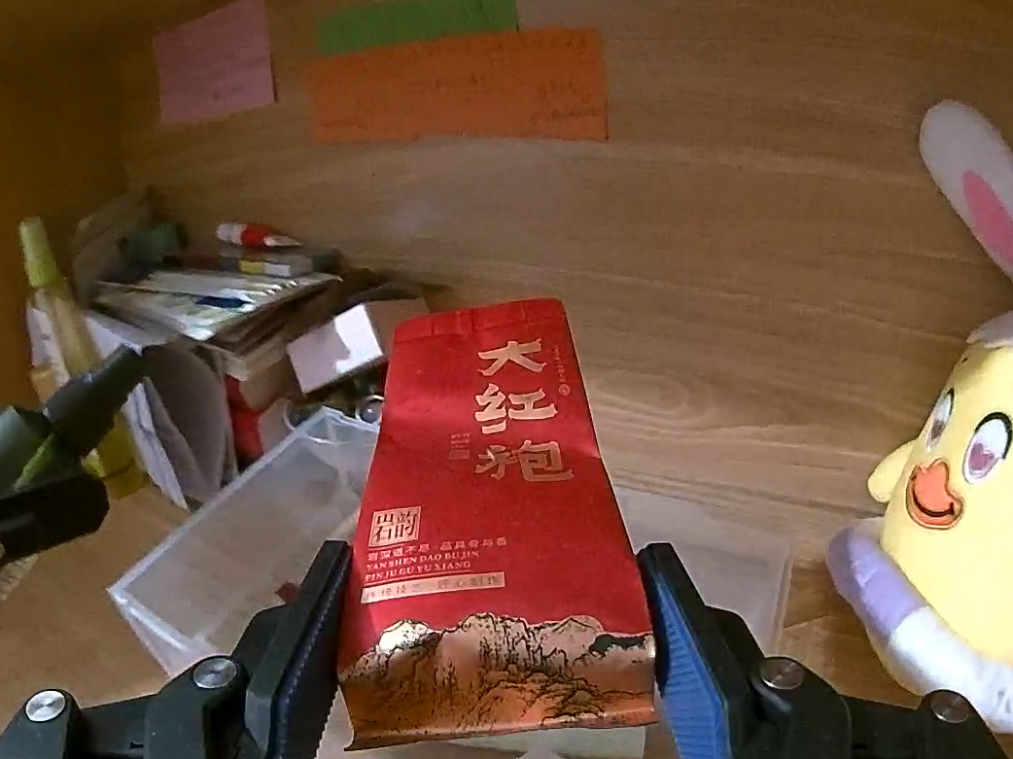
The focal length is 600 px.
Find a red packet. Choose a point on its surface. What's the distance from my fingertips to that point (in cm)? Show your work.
Where the fingertips would meet: pixel (498, 573), depth ≈ 12.9 cm
Red packet: pixel (495, 595), depth ≈ 10.2 cm
Forward = object depth − fingertip depth = 10.2 − 12.9 = -2.7 cm
Right of the fingertips ≈ -0.1 cm
Down from the fingertips ≈ -0.4 cm
Total distance = √(forward² + right² + down²) = √((-2.7)² + (-0.1)² + (-0.4)²) = 2.7 cm
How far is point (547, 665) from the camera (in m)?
0.093
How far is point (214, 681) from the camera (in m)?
0.072
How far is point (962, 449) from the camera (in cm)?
19.1
